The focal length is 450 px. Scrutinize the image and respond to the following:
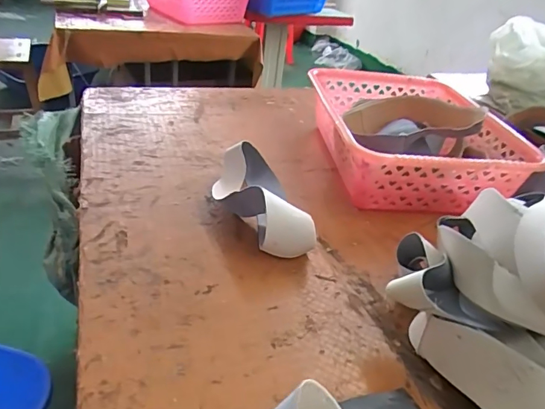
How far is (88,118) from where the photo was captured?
88.5 cm

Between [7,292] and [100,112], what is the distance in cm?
74.8

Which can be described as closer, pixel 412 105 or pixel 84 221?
pixel 84 221

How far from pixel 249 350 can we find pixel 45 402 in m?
0.791

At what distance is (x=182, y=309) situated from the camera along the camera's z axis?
1.682ft

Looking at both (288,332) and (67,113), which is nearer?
(288,332)

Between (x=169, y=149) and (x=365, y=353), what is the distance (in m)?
0.515

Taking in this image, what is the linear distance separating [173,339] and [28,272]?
112.8 cm

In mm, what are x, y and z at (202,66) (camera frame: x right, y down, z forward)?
(-272, -535, 1748)

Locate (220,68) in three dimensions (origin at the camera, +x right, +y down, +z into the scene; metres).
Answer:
(-0.200, -0.526, 1.751)

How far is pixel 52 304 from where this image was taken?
126.6 cm

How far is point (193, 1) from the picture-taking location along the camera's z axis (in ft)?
4.951

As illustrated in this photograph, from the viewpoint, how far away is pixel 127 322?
0.487m

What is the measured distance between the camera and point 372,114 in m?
0.818

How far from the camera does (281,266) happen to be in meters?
0.593

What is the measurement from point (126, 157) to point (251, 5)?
1.078m

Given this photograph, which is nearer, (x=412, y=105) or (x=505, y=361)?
(x=505, y=361)

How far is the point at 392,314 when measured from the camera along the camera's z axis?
545 millimetres

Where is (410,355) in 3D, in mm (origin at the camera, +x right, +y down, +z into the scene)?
(150, 163, 496)

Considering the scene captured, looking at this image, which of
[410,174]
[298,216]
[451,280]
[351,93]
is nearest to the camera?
[451,280]

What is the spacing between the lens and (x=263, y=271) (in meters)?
0.583

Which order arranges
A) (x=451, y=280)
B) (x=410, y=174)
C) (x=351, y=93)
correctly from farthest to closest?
1. (x=351, y=93)
2. (x=410, y=174)
3. (x=451, y=280)

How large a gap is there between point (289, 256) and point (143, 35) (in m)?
1.117
